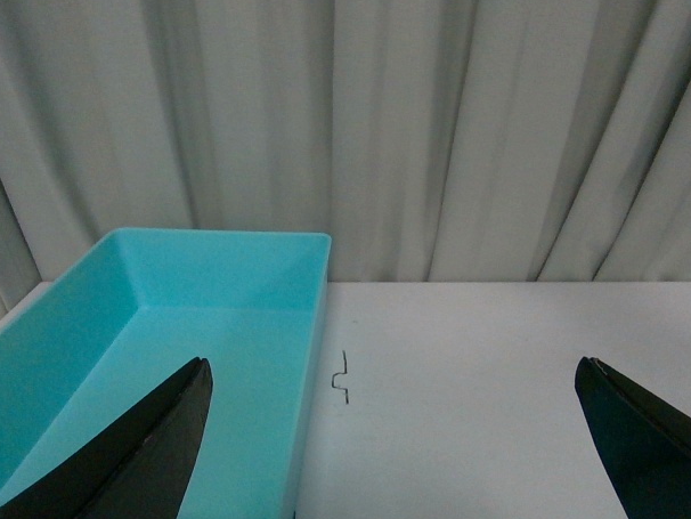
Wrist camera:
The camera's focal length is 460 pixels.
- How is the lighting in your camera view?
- Soft and rather dim.
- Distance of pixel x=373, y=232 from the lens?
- 554 millimeters
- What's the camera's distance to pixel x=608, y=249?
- 583 millimeters
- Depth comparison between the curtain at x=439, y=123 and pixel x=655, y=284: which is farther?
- Pixel x=655, y=284
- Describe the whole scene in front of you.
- A turquoise open bin sits on the left side of a pale tabletop, and a small, thin, dark bent piece lies on the surface to its right. Light grey curtains hang behind the table. Two dark gripper fingers reach in from the lower part of the view.
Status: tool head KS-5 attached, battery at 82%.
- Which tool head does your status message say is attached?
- The attached tool head is KS-5.
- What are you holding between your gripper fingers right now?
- Nothing that can be seen.
